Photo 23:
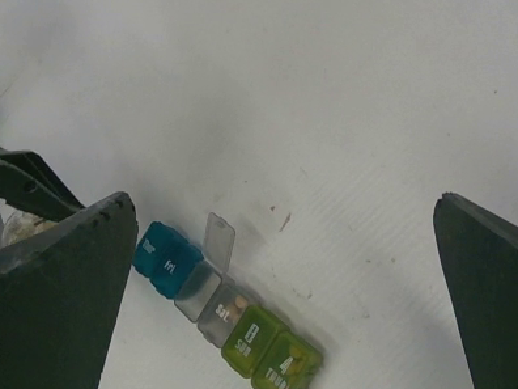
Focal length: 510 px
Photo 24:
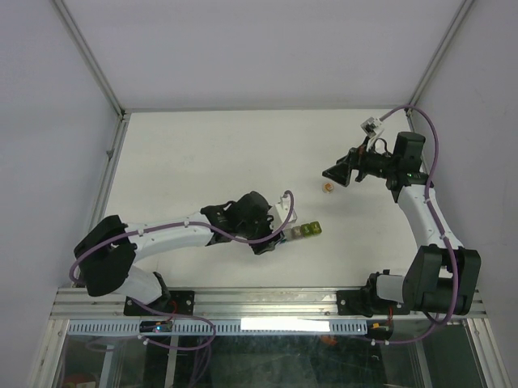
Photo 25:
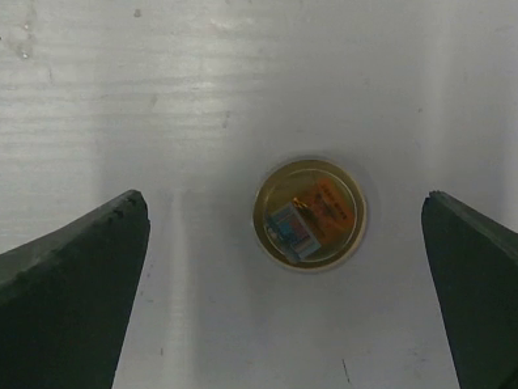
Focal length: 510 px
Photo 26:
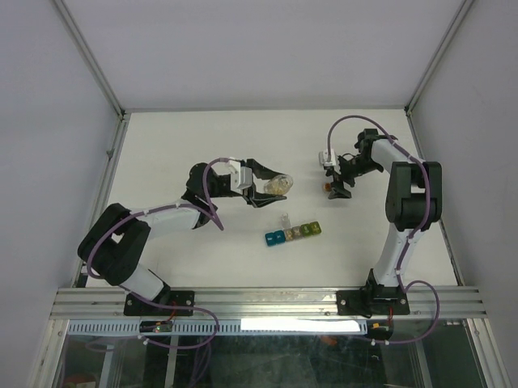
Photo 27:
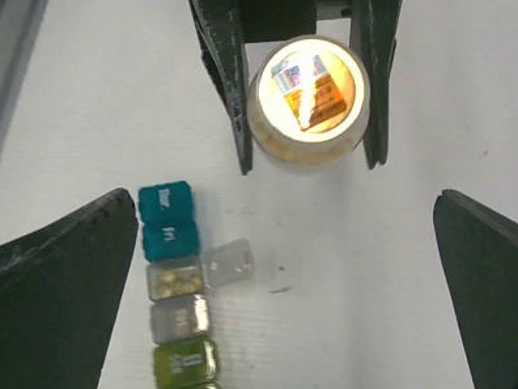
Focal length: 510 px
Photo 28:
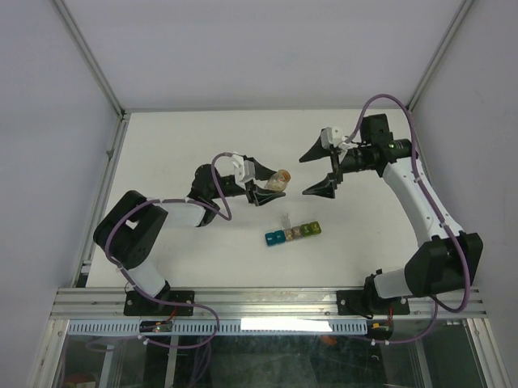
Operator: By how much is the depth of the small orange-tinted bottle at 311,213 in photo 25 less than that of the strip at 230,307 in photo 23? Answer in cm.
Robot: 18.6 cm
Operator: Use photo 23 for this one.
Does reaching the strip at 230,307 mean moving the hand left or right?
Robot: left
